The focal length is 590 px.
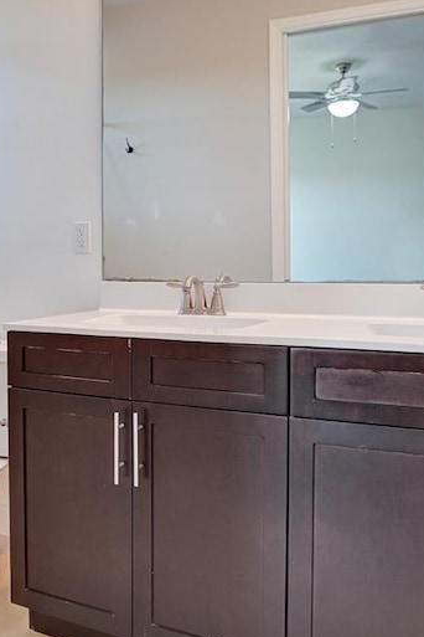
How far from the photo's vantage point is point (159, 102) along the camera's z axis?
1.95 m

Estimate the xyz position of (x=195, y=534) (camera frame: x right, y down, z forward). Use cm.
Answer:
(-4, 50, 140)

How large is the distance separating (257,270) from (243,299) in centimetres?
10

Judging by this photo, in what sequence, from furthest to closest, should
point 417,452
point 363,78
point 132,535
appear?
1. point 363,78
2. point 132,535
3. point 417,452

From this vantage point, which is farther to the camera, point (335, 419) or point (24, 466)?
point (24, 466)

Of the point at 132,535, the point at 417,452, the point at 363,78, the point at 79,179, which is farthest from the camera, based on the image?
the point at 79,179

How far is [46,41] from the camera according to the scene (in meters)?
2.11

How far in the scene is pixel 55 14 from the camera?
6.86ft

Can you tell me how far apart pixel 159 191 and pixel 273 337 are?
2.79 ft

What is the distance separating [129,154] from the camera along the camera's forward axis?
6.52ft

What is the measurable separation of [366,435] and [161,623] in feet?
2.26

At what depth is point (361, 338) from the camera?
1.27m

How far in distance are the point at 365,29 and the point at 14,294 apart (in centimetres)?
150

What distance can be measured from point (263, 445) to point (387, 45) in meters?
1.18

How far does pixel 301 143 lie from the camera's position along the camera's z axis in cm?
179

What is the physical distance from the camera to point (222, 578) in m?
1.38

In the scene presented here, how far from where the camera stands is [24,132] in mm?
2168

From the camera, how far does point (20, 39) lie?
2.16 m

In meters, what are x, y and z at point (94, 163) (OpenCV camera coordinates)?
(-0.42, -0.56, 2.05)

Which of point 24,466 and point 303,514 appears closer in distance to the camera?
point 303,514

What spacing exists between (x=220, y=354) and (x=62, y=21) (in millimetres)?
1485

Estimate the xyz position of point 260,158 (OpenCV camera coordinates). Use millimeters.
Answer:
(147, -500, 1841)

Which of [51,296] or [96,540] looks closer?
[96,540]
